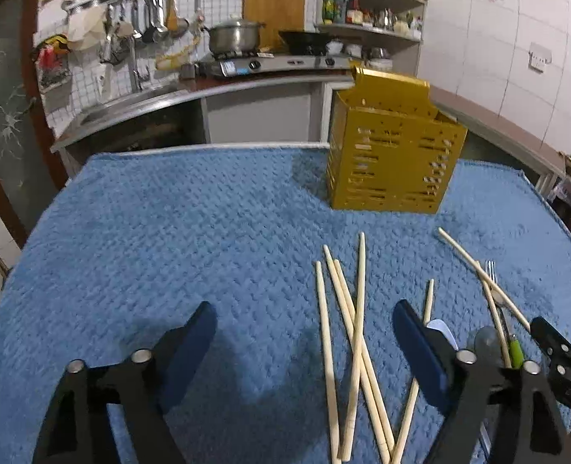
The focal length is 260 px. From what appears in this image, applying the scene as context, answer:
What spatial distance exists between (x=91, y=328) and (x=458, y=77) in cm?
195.3

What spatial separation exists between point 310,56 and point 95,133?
1002 mm

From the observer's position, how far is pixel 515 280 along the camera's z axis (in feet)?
0.736

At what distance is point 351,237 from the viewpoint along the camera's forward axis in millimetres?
276

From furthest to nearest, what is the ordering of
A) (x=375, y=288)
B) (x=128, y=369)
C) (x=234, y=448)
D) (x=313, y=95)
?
(x=313, y=95) → (x=375, y=288) → (x=234, y=448) → (x=128, y=369)

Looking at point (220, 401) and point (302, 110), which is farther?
point (302, 110)

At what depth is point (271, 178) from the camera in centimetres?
36.0

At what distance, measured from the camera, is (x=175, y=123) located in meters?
0.928

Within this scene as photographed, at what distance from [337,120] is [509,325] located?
0.302 meters

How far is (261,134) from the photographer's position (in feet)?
3.813

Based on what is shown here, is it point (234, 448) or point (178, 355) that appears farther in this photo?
point (234, 448)

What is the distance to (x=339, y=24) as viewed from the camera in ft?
4.153

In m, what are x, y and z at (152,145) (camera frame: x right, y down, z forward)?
(-0.549, -0.355, 0.915)

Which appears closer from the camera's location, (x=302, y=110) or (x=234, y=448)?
(x=234, y=448)

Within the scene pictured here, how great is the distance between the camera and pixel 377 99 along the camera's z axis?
0.281 meters

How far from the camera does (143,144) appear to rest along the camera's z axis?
2.906 ft

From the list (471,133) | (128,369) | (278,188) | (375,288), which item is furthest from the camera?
(471,133)

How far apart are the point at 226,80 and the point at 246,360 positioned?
3.502 feet

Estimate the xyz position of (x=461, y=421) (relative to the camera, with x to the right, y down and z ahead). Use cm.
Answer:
(4.3, 4.8, 3.9)

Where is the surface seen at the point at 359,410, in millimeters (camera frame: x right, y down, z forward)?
(51, 129, 148)

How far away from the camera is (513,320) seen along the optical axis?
0.609 ft

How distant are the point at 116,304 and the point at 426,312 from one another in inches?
11.66

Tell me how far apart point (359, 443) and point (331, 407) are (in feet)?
0.119
